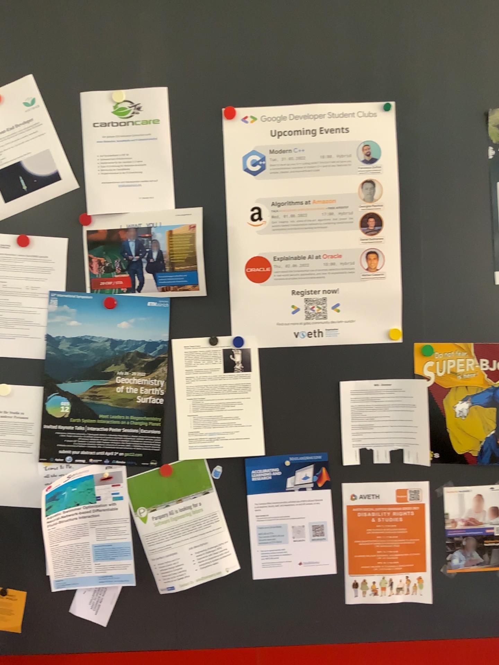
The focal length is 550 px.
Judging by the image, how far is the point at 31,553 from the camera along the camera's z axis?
135 centimetres

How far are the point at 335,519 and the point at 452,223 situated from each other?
776 millimetres

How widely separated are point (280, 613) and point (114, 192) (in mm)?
1106

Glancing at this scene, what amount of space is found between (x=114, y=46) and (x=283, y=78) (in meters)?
0.42

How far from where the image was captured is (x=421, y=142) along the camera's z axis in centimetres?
134

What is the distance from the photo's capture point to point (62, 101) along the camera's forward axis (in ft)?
4.41

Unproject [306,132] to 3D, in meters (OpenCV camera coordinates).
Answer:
(0.14, -0.47, 1.34)

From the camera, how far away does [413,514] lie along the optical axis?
1354mm

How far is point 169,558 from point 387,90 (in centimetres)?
125

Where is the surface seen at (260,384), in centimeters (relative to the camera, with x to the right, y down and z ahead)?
(3, 14, 135)

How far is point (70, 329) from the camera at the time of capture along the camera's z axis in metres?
1.35

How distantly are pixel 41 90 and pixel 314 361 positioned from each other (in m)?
0.93

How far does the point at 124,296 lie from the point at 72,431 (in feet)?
1.15

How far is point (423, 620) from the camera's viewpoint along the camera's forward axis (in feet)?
4.44

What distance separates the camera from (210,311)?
1354 mm

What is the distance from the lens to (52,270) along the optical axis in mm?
1351

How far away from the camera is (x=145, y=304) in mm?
1348

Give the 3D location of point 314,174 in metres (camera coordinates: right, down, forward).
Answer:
(0.16, -0.37, 1.34)
